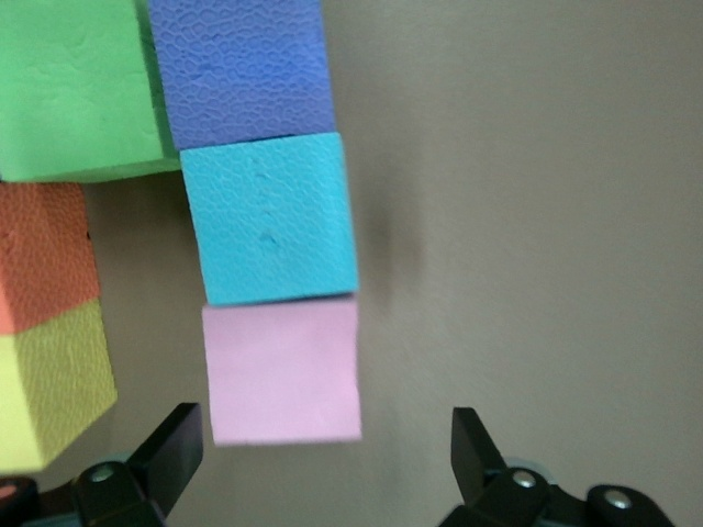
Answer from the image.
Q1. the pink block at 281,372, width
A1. Just about 5.7 cm.

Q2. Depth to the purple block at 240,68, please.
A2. I'd estimate 14.7 cm.

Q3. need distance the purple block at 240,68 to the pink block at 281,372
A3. That's roughly 11.1 cm.

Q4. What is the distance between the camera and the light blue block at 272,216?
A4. 15.6 cm or so.

